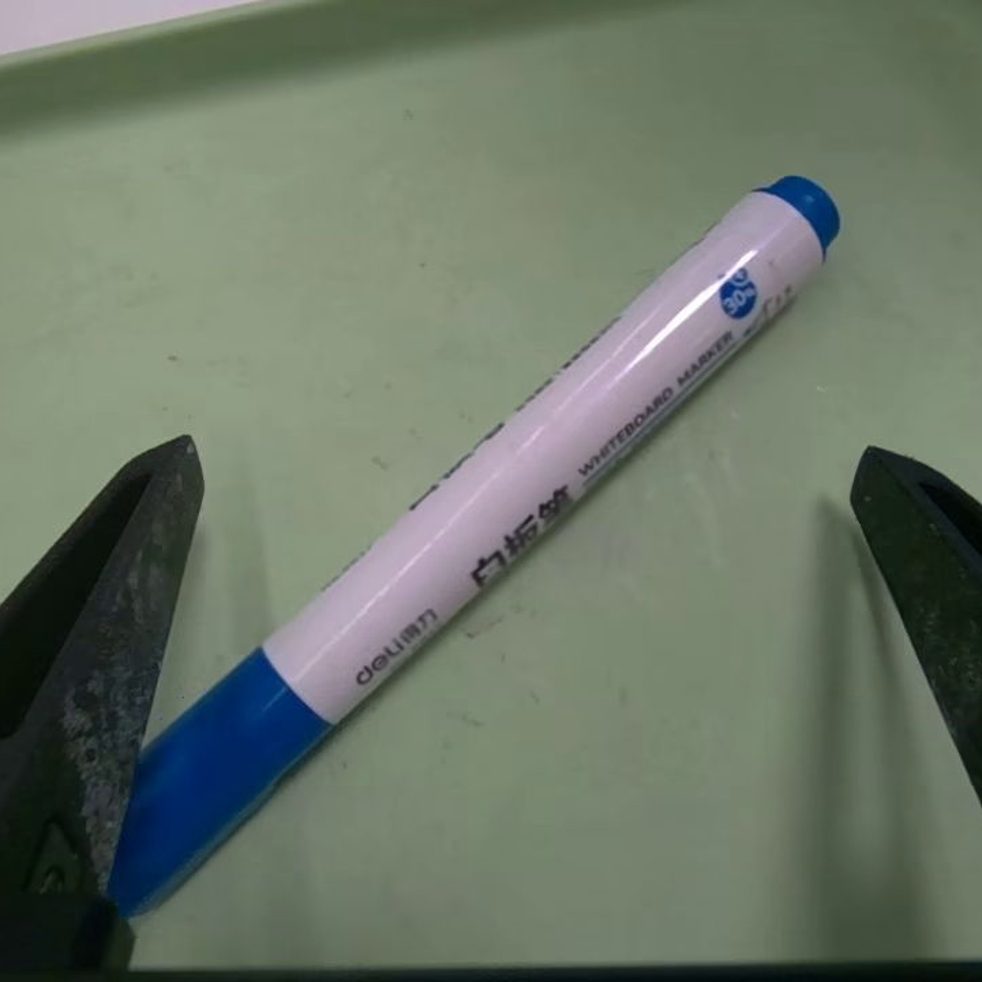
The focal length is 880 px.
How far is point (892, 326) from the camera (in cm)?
13.9
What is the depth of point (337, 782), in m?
0.128
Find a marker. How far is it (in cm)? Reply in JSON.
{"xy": [550, 450], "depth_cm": 12.2}
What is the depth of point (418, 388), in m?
0.142
